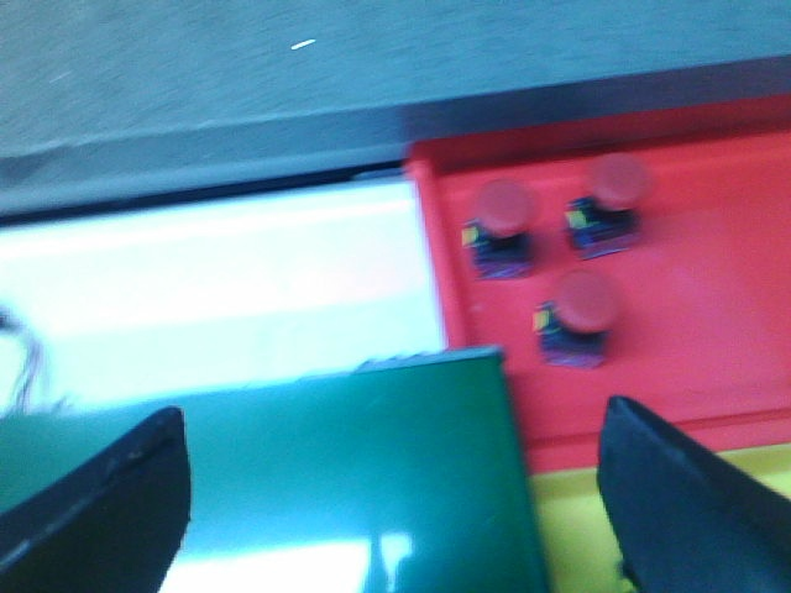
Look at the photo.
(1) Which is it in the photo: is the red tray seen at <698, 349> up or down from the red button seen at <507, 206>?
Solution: down
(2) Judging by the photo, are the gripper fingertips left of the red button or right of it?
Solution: left
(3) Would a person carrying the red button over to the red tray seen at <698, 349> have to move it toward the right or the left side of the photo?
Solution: right
